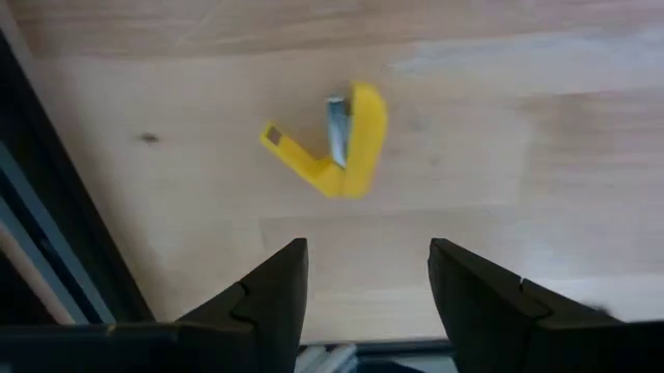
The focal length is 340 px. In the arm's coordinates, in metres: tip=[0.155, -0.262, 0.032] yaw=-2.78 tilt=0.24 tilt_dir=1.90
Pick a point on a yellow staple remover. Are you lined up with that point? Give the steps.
Yellow staple remover: pixel (334, 142)
Going straight down, the gripper lands at: (360, 188)
Offset right in the image ≈ -0.011 m
Offset up in the image ≈ 0.024 m
Image right, in the arm's axes = (cos(yaw), sin(yaw)) = (cos(-2.78), sin(-2.78)) = (-0.935, -0.354)
Image up, in the arm's axes = (-sin(yaw), cos(yaw)) = (0.354, -0.935)
Move = offset right * image right + offset up * image up = -0.011 * (-0.935, -0.354) + 0.024 * (0.354, -0.935) = (0.019, -0.019) m
Goal = tip + move = (0.155, -0.262) + (0.019, -0.019) = (0.174, -0.281) m
Distance to move = sqrt(0.019^2 + (-0.019)^2) = 0.027 m
Lined up (within 0.02 m)? 0.027 >= 0.02, so no
